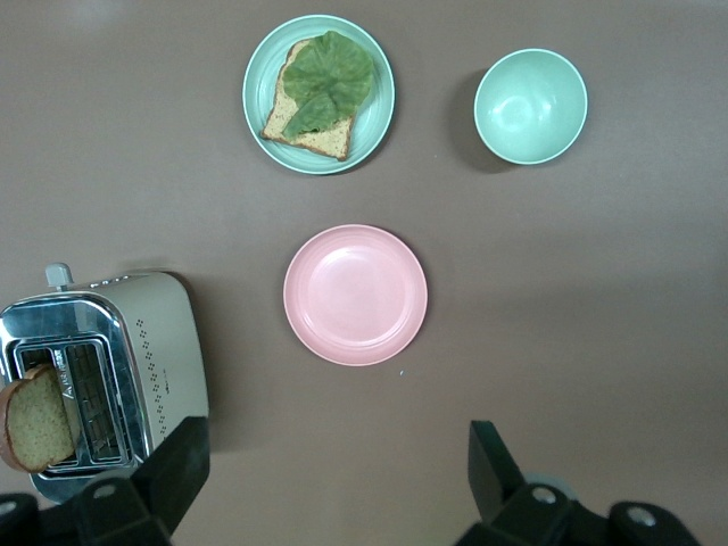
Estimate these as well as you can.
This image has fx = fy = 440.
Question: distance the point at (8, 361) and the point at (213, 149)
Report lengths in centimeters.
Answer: 35.1 centimeters

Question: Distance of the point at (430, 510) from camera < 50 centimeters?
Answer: No

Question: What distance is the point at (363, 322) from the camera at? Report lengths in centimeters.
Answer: 63.2 centimeters

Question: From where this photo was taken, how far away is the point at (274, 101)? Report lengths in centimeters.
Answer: 57.7 centimeters

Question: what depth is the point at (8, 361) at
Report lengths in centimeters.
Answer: 48.3 centimeters

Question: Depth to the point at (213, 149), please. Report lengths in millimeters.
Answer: 613 millimeters

